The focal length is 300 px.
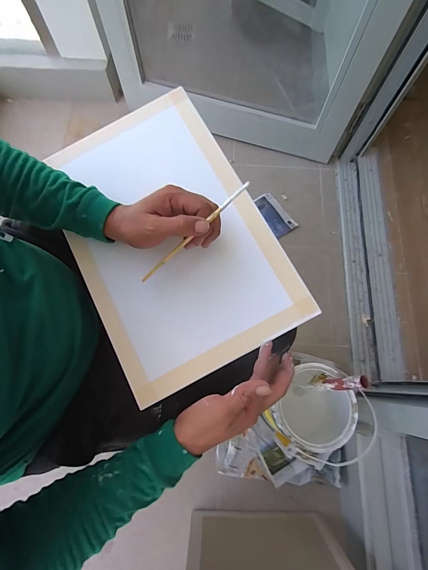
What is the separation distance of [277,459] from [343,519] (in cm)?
18.6

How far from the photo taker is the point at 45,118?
113.8 cm

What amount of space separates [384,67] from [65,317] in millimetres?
918

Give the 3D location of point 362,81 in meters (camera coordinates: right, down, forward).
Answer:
(0.388, -0.532, 0.777)

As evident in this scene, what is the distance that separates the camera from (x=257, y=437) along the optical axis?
75.0cm

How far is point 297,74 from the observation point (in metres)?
1.113

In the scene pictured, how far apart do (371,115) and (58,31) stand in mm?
999

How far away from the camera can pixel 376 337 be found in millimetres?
804

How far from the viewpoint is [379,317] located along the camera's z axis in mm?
815

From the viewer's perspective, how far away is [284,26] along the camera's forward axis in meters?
1.049

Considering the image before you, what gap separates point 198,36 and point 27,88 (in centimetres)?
66.1

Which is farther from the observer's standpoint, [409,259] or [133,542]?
[409,259]

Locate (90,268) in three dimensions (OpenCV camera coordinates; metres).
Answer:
(-0.172, -0.023, 0.413)

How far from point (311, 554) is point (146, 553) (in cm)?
36.9

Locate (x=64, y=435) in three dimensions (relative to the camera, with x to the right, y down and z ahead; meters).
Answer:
(-0.206, 0.207, 0.408)

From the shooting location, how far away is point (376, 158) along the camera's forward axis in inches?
38.48

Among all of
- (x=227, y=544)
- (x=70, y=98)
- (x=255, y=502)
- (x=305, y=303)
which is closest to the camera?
(x=305, y=303)

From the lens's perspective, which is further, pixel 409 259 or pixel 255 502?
pixel 409 259

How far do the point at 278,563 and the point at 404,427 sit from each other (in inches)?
14.88

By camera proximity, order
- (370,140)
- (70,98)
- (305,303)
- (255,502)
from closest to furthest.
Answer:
(305,303)
(255,502)
(370,140)
(70,98)

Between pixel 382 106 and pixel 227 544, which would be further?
pixel 382 106

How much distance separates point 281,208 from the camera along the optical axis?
97.5 centimetres

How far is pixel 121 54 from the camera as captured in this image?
0.935 m
